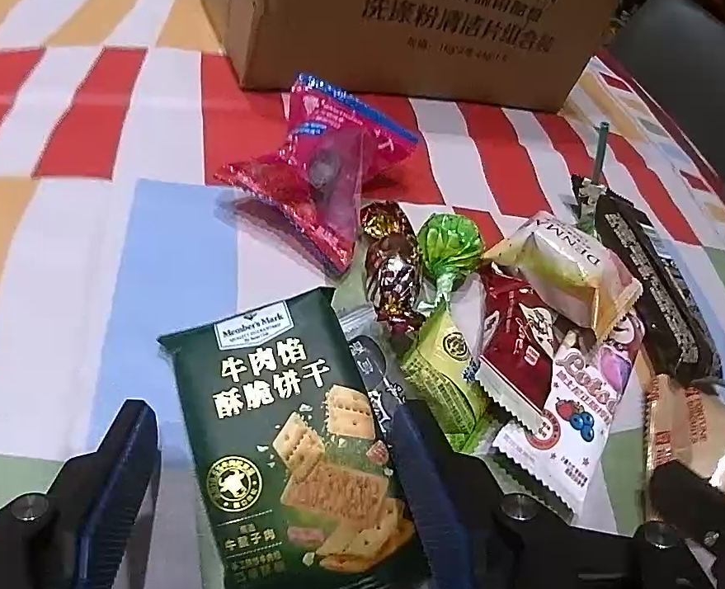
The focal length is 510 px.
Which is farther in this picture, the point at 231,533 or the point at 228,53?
the point at 228,53

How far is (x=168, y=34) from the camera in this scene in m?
0.26

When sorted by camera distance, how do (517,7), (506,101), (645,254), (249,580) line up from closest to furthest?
1. (249,580)
2. (645,254)
3. (517,7)
4. (506,101)

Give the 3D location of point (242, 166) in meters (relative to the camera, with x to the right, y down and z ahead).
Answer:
(-0.042, -0.046, 0.172)

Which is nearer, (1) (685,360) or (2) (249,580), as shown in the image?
(2) (249,580)

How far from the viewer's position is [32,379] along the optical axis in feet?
0.40

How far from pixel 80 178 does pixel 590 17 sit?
0.30m

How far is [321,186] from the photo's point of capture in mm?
177

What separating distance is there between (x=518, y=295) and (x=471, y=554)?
11.5 cm

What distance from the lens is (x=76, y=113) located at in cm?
19.2

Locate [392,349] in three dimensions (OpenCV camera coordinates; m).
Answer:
(0.009, 0.015, 0.143)

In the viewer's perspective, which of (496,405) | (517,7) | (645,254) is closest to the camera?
(496,405)

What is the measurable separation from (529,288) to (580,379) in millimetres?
38

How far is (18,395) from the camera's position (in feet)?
0.38

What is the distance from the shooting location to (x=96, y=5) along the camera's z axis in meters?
0.27

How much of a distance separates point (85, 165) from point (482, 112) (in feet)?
0.75

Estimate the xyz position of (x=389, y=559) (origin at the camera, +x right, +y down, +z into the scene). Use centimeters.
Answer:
(0.8, 6.2, 10.8)

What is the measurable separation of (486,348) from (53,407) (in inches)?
4.97

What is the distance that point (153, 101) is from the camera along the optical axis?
8.31 inches

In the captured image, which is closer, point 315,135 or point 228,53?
point 315,135

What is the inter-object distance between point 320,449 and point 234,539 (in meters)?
0.03

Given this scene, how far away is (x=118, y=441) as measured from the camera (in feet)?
0.30

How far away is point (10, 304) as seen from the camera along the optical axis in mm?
131
